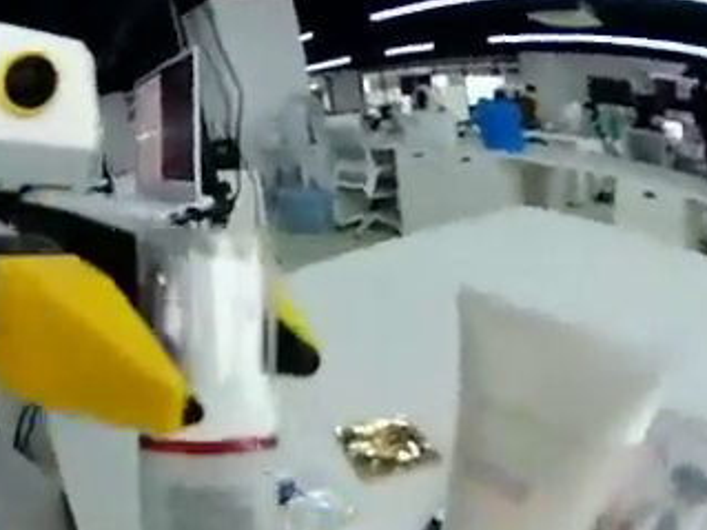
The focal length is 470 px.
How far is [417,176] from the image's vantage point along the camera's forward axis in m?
3.058

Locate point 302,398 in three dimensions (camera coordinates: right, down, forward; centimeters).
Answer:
(-4.4, 11.8, 40.3)

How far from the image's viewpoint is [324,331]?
53.2cm

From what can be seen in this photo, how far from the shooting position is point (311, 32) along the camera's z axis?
545.8cm

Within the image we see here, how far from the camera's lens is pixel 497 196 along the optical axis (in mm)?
2712

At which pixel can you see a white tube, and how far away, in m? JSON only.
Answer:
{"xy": [521, 482], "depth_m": 0.112}

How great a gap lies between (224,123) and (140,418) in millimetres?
4724

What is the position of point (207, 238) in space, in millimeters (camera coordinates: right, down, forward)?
(-27, -5, 85)

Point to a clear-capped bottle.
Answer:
(207, 526)

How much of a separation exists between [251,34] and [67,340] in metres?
4.906

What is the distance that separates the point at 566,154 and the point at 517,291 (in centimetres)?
258.2

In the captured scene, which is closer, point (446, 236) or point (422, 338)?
point (422, 338)

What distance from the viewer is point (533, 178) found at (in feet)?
9.668

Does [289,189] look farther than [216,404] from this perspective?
Yes

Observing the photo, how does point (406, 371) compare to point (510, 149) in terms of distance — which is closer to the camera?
point (406, 371)

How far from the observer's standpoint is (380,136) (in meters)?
3.466

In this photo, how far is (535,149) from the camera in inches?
112.99

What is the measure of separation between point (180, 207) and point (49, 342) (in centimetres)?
63.7

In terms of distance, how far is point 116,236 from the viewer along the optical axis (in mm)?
132
